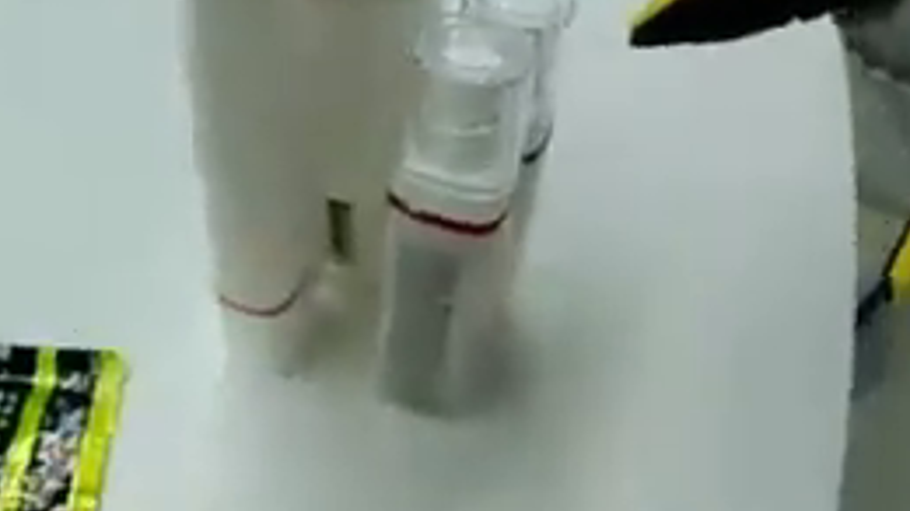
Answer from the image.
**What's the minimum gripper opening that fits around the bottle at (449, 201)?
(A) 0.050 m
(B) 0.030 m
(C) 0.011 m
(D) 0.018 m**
(B) 0.030 m

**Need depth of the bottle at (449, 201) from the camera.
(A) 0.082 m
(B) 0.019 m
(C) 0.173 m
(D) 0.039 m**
(C) 0.173 m

